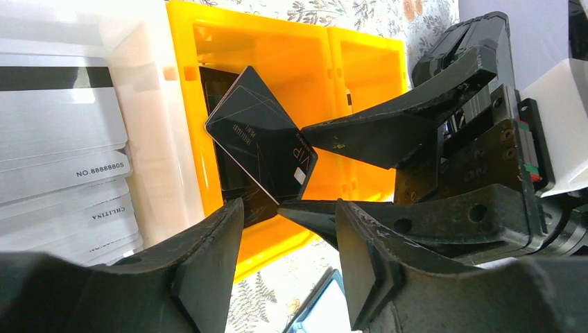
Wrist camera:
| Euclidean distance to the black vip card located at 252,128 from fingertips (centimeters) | 5 |
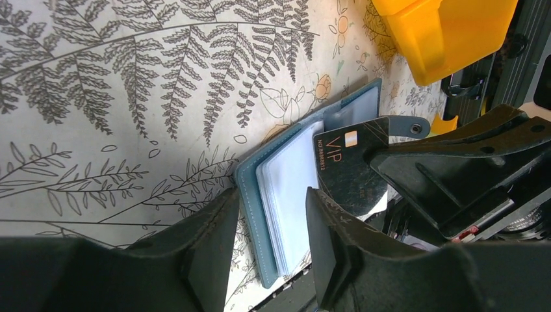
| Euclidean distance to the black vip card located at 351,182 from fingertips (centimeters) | 8 |
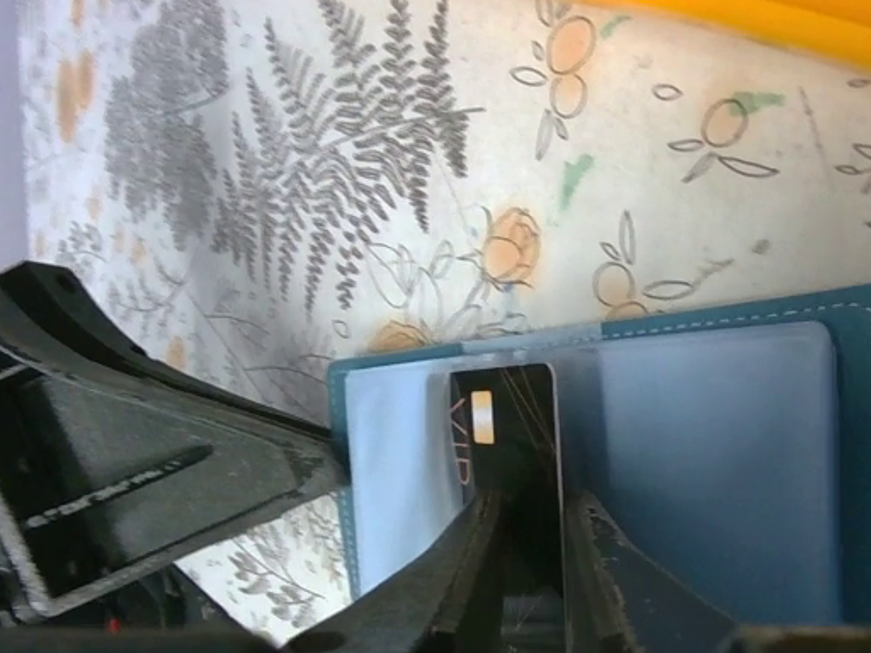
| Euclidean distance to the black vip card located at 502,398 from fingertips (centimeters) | 2 |
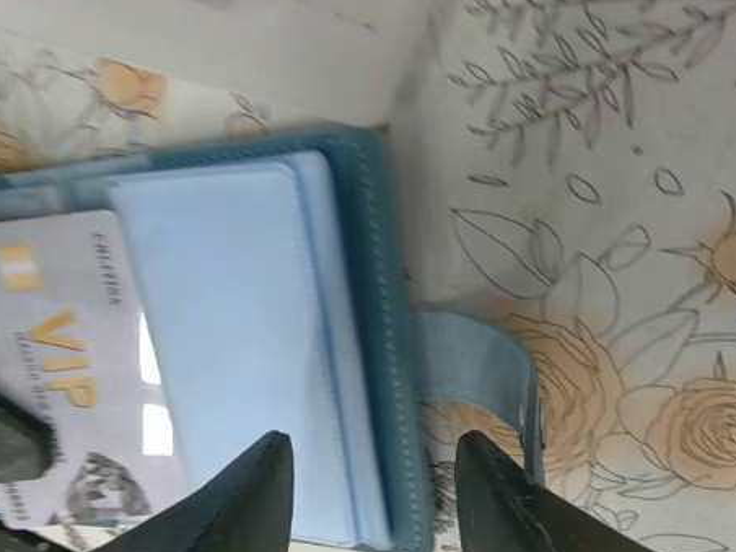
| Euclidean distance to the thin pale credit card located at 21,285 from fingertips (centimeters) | 10 |
